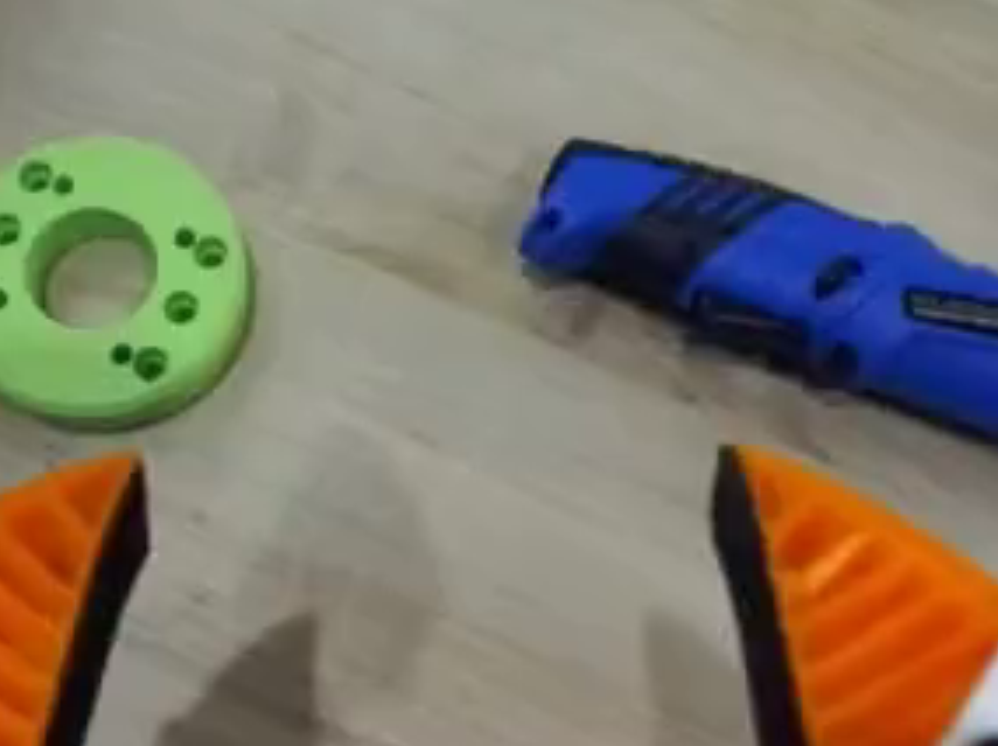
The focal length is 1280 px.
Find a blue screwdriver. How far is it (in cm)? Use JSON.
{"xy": [796, 285], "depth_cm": 36.6}
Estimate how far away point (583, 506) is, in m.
0.382
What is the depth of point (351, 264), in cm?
39.9
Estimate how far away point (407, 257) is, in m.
0.401
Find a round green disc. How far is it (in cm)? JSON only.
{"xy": [96, 187], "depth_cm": 37.9}
